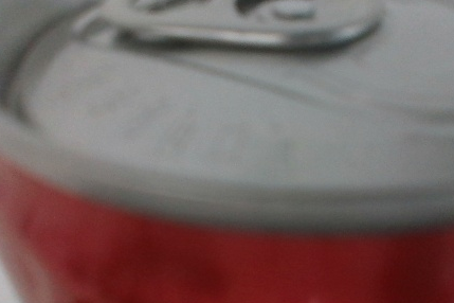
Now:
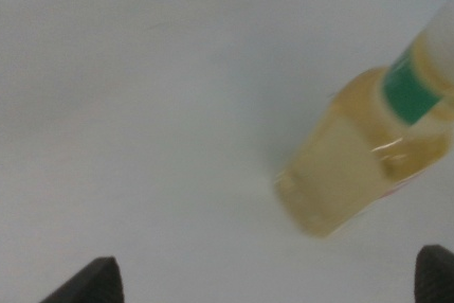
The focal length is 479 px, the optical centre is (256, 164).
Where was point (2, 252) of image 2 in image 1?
out of view
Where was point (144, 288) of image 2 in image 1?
out of view
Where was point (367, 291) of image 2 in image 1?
out of view
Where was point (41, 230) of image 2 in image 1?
out of view
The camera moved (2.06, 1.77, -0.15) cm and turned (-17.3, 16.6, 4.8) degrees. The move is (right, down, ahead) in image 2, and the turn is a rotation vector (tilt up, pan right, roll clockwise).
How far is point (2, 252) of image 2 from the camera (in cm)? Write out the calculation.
Same point in image 1: out of view, so can't triangulate
Depth by eye ≈ 30.0 cm
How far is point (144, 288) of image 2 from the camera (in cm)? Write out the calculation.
Same point in image 1: out of view, so can't triangulate
Depth by eye ≈ 30.9 cm
